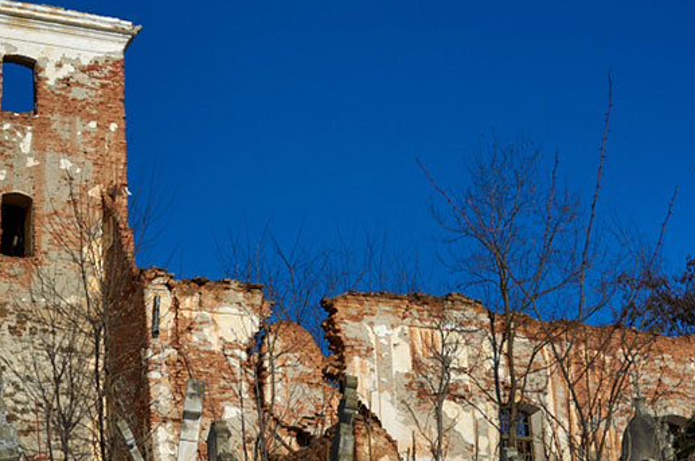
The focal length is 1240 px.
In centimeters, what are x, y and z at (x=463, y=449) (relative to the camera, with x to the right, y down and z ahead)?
(198, 376, 2130)

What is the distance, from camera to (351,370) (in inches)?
821

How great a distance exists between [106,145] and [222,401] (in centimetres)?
516

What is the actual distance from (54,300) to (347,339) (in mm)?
4924

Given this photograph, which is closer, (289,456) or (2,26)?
(289,456)

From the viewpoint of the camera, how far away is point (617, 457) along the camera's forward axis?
2262cm

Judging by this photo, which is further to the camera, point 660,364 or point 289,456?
point 660,364

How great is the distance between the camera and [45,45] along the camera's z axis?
21898mm

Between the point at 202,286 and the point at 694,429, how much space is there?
27.2 feet

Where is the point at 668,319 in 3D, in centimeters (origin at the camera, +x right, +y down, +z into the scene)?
(843, 233, 3249)

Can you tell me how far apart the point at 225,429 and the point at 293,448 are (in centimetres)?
769

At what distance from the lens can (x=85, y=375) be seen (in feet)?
59.1

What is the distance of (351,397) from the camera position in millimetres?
10643

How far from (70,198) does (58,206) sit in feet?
1.31

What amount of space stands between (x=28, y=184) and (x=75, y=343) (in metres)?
2.79

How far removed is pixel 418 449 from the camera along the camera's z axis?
20.5m

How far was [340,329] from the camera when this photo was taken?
21110 millimetres

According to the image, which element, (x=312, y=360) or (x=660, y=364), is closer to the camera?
(x=312, y=360)

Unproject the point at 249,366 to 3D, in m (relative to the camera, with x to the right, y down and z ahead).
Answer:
(-1.59, 2.20, 20.12)

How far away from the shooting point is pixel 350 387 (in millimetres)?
10767

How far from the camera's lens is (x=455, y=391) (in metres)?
21.6
